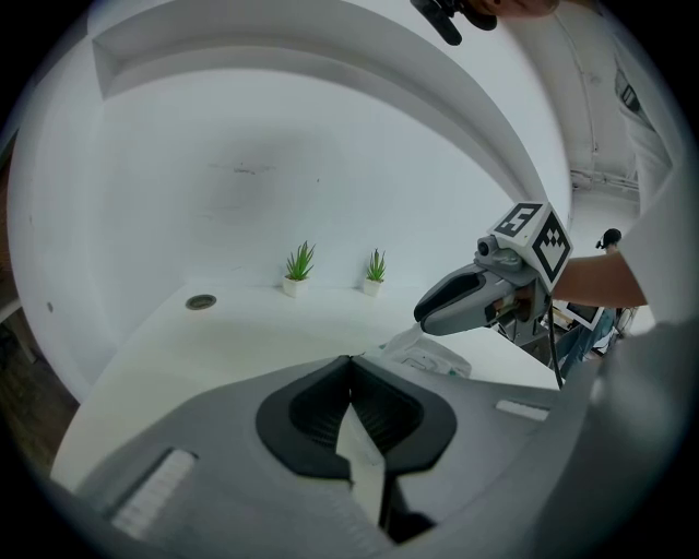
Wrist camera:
<question>I want to know how far point x=392, y=263 is from the camera.</question>
<answer>About 52.6 centimeters.</answer>
<question>I want to know how far point x=261, y=157 is from the camera.</question>
<answer>About 30.4 centimeters.</answer>
<question>I want to know how far point x=405, y=239 is from the camera.</question>
<answer>About 51.4 centimeters.</answer>
<question>I want to know how far point x=344, y=285 is from the camera.</question>
<answer>About 48.9 centimeters.</answer>
<question>I want to know how far point x=379, y=167 is from the camera.</question>
<answer>About 40.5 centimeters.</answer>
<question>I want to know how far point x=213, y=242 is from the camera.</question>
<answer>About 32.7 centimeters.</answer>
<question>Can you tell how far point x=438, y=276 is from the camera?</question>
<answer>About 63.5 centimeters.</answer>
